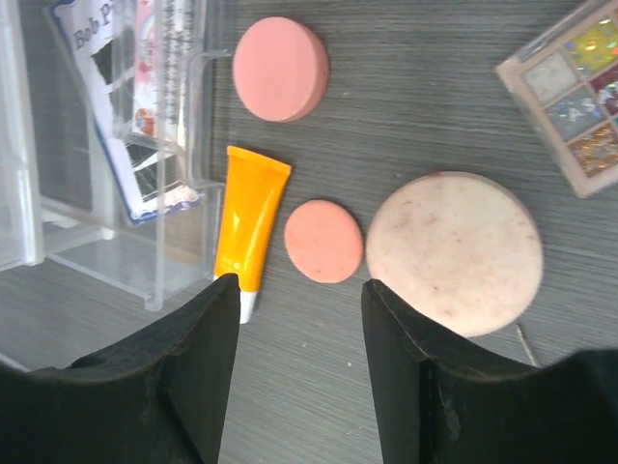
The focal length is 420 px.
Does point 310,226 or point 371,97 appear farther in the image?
point 310,226

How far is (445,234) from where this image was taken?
21.5 centimetres

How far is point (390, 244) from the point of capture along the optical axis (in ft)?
0.76

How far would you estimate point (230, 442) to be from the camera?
361 millimetres

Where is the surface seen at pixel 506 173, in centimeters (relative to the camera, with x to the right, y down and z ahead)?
(9.8, -2.9, 20.7)

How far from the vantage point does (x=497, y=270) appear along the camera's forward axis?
0.21 metres

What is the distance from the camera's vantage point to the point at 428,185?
8.39 inches

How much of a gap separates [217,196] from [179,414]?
0.23 m

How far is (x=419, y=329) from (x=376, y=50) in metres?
0.17

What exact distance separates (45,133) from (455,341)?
1.290 ft

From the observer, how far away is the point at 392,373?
95 millimetres

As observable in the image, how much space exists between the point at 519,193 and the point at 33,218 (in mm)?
305

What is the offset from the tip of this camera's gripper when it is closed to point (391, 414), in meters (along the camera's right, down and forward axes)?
(0.023, 0.022, -0.053)

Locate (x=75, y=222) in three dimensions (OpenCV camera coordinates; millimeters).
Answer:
(-196, -8, 348)

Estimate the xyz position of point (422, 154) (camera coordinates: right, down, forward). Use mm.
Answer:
(60, -41, 223)

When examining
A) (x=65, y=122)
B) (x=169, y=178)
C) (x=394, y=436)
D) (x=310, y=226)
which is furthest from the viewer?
(x=65, y=122)

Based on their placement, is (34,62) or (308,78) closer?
(308,78)

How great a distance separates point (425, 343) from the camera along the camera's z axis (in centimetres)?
8.6

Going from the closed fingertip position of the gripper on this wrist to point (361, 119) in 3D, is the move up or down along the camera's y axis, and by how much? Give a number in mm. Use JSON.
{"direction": "up", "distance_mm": 82}

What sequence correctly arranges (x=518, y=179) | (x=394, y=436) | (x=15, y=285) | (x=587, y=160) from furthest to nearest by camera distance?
(x=15, y=285) → (x=518, y=179) → (x=587, y=160) → (x=394, y=436)

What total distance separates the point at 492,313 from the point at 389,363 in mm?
139

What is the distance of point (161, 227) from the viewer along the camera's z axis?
0.27 metres

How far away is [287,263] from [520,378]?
0.24 m

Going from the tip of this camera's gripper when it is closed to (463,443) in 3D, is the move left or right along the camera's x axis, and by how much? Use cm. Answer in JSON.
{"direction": "right", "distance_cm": 2.5}

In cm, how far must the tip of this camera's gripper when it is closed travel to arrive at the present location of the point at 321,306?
13.3

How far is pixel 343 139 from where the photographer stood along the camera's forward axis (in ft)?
0.79

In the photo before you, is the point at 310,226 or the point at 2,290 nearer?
the point at 310,226
